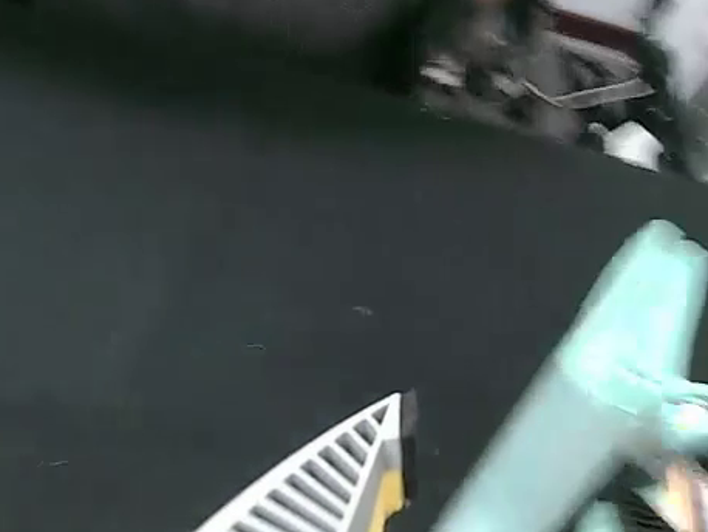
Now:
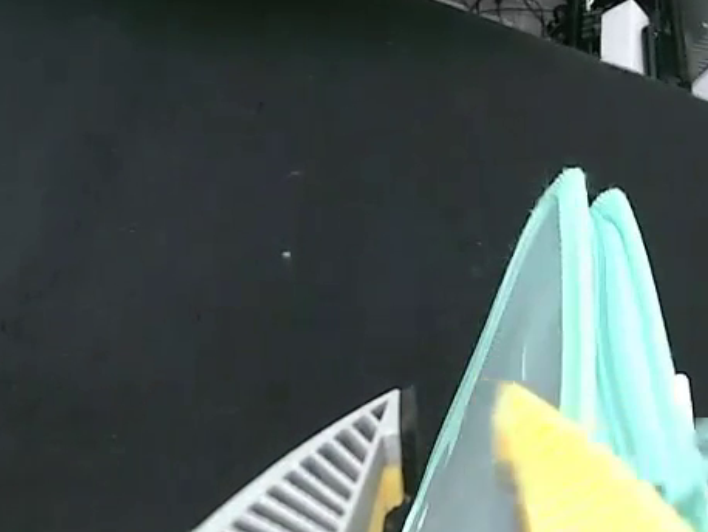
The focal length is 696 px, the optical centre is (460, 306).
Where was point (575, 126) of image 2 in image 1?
[593, 211]
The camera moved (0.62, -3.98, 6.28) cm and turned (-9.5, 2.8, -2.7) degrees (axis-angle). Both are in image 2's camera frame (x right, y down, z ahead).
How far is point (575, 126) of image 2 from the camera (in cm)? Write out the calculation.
Same point in image 1: (593, 211)
Lens distortion: small
With the camera's turn undone = (593, 211) rotated by (9.5, -2.8, 2.7) degrees = (569, 97)
Parallax in y = 97 − 126 = -29 px
Pixels from centre = 97 − 306 = -209 px
Depth = (focal length × move down − pixels from centre × move ahead) / parallax = (696 × (-3.98) − (-209) × 6.28) / (-29) = (-2770.08 − (-1312.52)) / (-29) = -1457.56 / (-29) = 50.3 cm
